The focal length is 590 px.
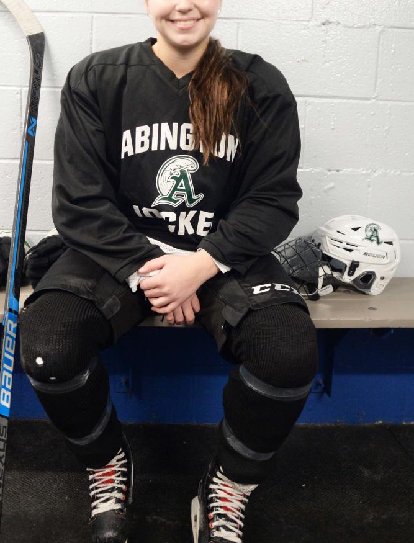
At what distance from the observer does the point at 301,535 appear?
4.56 ft

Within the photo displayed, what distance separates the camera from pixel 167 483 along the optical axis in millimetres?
1551

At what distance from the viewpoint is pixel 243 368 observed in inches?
48.9

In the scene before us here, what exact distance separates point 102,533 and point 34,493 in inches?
13.1

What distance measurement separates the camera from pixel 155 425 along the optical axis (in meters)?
1.82

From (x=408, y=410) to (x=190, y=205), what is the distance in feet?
3.35

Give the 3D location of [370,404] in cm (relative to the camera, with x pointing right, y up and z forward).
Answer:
(51, -42, 190)

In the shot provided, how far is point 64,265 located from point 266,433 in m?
0.57

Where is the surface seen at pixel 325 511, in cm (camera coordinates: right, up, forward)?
(29, -59, 148)

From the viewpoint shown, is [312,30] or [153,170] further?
[312,30]

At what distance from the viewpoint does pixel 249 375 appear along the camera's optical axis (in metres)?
1.22

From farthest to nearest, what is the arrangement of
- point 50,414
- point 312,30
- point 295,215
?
point 312,30, point 295,215, point 50,414

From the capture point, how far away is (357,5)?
5.64ft

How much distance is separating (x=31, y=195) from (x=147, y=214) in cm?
49

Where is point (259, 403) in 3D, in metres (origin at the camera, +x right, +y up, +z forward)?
(0.10, -0.26, 1.20)

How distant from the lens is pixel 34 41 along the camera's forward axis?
1.58 m

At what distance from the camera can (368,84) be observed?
1770 millimetres

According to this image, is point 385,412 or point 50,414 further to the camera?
point 385,412

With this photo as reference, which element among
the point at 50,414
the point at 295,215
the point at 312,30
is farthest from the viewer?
the point at 312,30

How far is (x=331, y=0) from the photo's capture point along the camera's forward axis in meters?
1.71

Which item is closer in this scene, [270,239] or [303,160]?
[270,239]

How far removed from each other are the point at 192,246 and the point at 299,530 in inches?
28.2

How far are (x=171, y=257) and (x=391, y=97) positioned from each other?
0.92 meters
